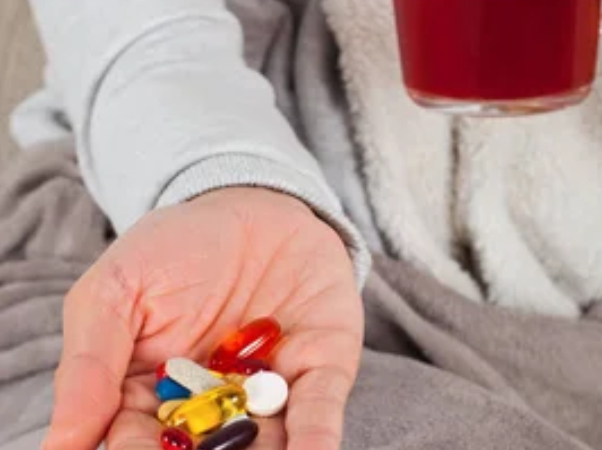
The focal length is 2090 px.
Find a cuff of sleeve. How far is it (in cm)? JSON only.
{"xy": [270, 182], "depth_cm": 83.0}
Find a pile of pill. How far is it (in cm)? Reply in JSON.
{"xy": [220, 394], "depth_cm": 74.3}
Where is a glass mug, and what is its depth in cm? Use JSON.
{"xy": [501, 7], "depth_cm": 81.1}
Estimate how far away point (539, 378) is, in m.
1.01
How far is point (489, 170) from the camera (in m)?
1.02
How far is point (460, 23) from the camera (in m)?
0.82
